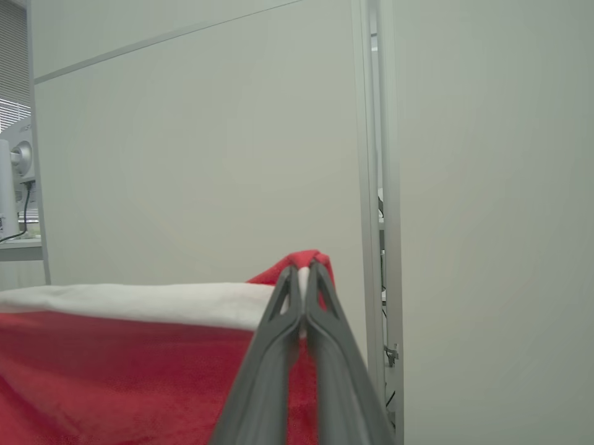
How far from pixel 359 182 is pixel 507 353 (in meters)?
0.43

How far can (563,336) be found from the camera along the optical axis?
516 mm

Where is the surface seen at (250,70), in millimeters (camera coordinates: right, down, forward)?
(-105, -337, 702)

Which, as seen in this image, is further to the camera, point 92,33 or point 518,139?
point 92,33

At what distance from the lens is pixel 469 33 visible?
0.58m

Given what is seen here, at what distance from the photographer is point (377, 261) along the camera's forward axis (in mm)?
632

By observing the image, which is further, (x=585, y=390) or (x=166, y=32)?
(x=166, y=32)

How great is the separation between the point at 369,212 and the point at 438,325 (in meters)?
0.27

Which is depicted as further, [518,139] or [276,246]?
[276,246]

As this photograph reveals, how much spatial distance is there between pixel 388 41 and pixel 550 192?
416 mm

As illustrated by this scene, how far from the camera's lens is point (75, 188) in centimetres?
85.5

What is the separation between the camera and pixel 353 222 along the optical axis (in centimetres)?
64.2

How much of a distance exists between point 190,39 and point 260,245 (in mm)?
504

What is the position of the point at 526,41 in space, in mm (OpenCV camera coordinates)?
(408, -323, 547)

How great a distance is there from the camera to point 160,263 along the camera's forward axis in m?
0.78

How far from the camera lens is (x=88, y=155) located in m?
0.84

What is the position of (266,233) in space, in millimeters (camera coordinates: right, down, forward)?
(-70, 27, 698)

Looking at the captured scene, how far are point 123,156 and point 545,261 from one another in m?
0.97

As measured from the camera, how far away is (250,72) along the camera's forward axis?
70.2 cm

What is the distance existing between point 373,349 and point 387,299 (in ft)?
0.38

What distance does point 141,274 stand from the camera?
80.0 cm
